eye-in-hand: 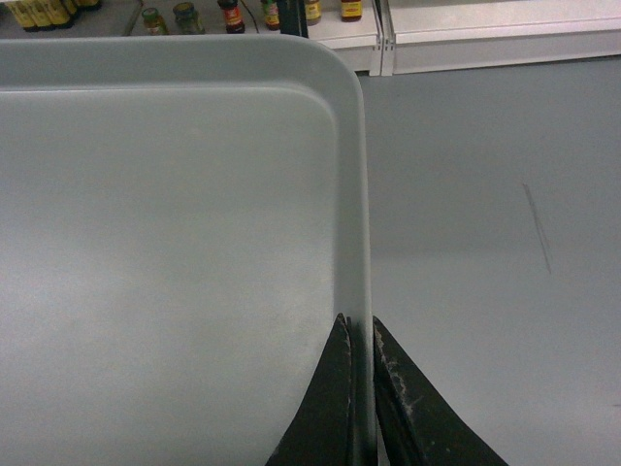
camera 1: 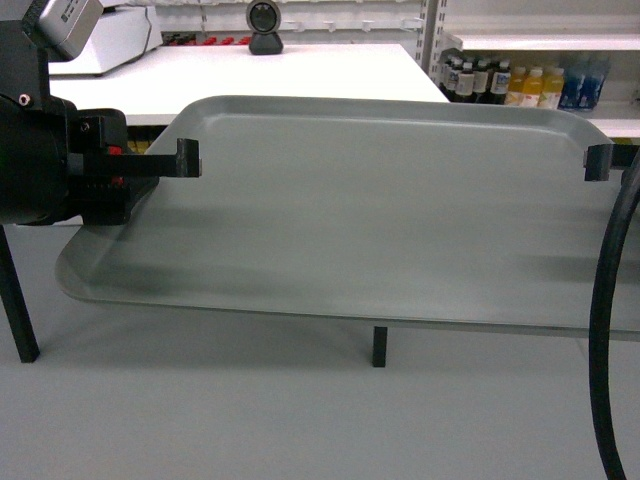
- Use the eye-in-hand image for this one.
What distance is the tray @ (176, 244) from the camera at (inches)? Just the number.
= 4.7
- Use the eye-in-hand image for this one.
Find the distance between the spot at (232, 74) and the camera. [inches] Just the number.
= 5.7
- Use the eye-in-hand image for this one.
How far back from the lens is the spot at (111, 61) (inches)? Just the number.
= 5.6
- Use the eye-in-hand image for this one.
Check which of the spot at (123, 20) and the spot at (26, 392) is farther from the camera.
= spot at (123, 20)
